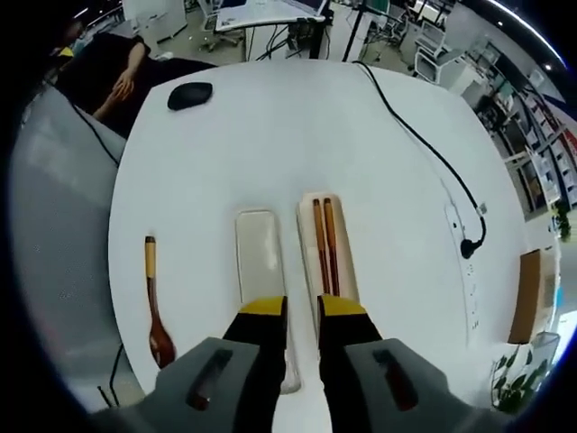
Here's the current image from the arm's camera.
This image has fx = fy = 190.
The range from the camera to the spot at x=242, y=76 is 33.2 centimeters.
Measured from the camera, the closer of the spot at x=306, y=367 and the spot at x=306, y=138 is the spot at x=306, y=367.
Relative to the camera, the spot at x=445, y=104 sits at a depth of 42.9 centimeters.
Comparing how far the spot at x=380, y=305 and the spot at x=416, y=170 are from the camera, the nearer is the spot at x=380, y=305.
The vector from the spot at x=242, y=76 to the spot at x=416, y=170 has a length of 40.7 centimeters.
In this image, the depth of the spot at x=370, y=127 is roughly 30.9 centimeters.
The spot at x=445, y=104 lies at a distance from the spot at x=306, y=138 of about 57.6 centimeters.
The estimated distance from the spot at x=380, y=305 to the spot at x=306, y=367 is 12.1 centimeters.
